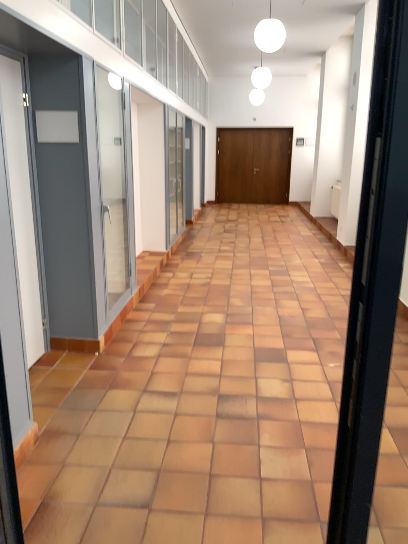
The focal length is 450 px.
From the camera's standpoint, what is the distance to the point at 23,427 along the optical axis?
166 cm

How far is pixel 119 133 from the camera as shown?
4.34 metres

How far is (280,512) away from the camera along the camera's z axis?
2.02 meters

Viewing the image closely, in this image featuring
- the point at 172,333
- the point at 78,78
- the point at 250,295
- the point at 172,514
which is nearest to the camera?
the point at 172,514

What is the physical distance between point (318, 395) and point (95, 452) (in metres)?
1.46

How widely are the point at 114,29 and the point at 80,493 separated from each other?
3.99 meters

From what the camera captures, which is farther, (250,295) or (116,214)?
(250,295)

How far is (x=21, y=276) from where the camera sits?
8.69 feet

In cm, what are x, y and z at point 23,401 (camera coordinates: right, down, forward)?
(-69, 52, 175)

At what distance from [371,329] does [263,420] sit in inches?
73.1

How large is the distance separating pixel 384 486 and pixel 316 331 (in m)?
1.94

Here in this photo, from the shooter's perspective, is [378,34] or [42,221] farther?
[42,221]

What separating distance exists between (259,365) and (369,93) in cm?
268

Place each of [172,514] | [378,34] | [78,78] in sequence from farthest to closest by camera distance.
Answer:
[78,78] > [172,514] > [378,34]

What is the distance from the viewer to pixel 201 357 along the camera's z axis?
3523mm

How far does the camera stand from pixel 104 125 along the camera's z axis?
399 cm

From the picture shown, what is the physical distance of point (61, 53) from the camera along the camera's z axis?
291 cm

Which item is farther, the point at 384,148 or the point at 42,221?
the point at 42,221

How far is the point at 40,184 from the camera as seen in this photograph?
3.33 m

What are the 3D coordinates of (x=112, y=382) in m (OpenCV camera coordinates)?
(-0.62, 0.80, 3.12)

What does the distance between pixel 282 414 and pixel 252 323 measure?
151 cm

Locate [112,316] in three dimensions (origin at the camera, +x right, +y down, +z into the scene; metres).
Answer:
(-0.85, 0.48, 4.27)

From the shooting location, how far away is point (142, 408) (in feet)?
9.26
